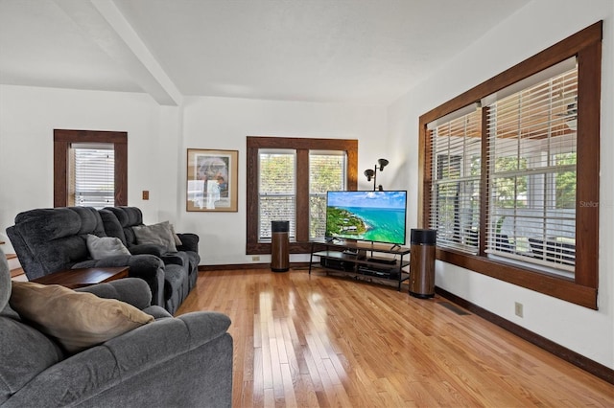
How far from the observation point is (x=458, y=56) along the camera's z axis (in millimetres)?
3666

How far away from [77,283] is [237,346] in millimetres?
1166

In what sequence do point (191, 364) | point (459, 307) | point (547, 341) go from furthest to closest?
point (459, 307) > point (547, 341) > point (191, 364)

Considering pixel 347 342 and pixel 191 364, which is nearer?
pixel 191 364

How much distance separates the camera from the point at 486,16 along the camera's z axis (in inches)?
114

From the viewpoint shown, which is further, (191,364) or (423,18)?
(423,18)

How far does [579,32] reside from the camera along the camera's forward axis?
229 centimetres

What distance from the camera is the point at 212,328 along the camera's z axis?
1266mm

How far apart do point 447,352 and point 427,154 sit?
8.87ft

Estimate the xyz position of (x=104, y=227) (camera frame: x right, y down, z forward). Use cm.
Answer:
(-206, 24, 330)

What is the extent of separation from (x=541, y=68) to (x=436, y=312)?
2.38 metres

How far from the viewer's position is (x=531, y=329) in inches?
103

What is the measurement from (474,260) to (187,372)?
9.94 ft

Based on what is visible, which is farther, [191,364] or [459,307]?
[459,307]

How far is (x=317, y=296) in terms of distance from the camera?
12.6ft

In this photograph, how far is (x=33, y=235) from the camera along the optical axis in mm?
2410

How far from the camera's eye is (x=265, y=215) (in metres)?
5.49

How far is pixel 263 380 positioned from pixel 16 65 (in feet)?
15.4

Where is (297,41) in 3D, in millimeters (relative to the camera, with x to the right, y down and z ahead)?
(-94, -1671, 3344)

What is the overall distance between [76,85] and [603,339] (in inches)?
250

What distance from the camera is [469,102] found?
3.47 m

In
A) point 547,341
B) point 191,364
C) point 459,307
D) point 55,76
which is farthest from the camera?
point 55,76

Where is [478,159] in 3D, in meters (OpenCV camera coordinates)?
(1.82, -0.47, 3.46)
